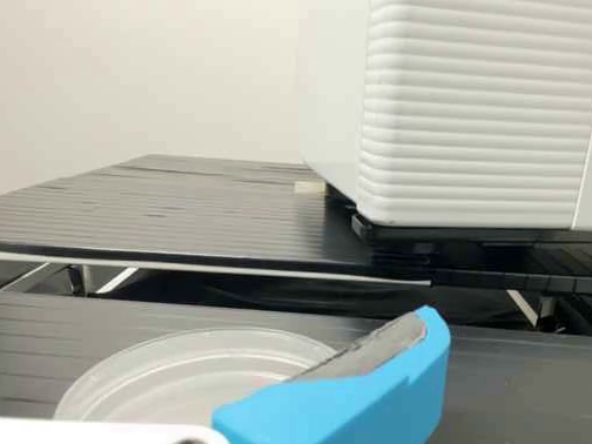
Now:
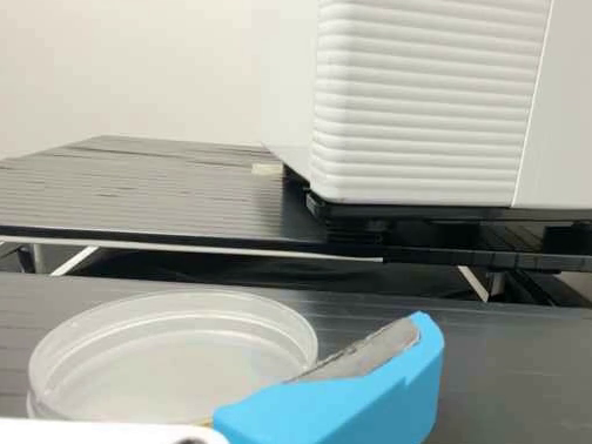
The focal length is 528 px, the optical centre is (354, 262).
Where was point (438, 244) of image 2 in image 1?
[489, 267]
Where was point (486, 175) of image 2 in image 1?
[544, 196]
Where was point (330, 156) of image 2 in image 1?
[378, 177]
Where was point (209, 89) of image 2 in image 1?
[254, 109]
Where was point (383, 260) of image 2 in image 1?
[430, 283]
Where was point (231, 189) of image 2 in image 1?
[275, 208]
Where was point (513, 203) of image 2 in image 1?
[573, 225]
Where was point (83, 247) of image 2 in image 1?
[130, 268]
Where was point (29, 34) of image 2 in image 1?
[83, 58]
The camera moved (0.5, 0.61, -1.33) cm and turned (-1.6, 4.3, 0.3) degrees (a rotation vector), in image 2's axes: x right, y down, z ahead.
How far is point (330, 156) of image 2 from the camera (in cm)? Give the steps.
Match in image 1: (378, 177)
Lens distortion: small
Without the rotation = (378, 177) rotated by (1.6, -4.3, -0.3) degrees = (338, 162)
Disparity in x = 338 - 330 = 8 px, too small to triangulate
Depth by eye: about 30.4 cm
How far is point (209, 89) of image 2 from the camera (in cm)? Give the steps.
Match in image 1: (254, 109)
Lens distortion: small
Without the rotation = (254, 109) rotated by (1.6, -4.3, -0.3) degrees = (210, 91)
Disparity in y = 91 - 89 = 2 px, too small to triangulate
Depth by eye: about 95.6 cm
